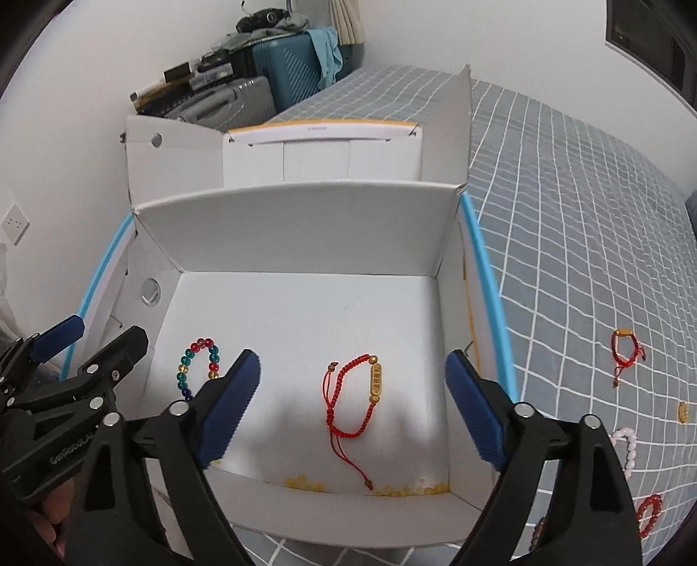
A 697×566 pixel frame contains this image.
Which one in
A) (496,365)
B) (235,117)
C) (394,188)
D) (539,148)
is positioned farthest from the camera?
(235,117)

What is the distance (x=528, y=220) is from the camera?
34.9 centimetres

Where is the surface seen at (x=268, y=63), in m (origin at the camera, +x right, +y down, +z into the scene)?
(-0.268, -0.683, 0.589)

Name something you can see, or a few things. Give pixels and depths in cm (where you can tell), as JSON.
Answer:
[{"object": "bed", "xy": [566, 227], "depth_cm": 34.3}, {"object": "red cord bracelet", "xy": [355, 399]}]

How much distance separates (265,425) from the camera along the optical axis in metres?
0.207

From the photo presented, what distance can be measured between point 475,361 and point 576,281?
262 mm

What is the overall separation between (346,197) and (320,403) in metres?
0.176

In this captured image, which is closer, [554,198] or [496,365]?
[496,365]

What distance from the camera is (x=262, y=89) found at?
2.004 ft

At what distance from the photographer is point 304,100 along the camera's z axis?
0.701 meters

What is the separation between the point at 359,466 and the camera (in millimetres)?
184

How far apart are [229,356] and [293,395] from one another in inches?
3.12

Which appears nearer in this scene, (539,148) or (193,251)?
(193,251)

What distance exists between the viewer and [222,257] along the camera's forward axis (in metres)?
0.277

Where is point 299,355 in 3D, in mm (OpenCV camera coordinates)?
(-53, 67, 244)

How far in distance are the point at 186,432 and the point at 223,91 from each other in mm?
821

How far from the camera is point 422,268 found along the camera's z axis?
0.275 meters

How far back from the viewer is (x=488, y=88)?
66.6 centimetres
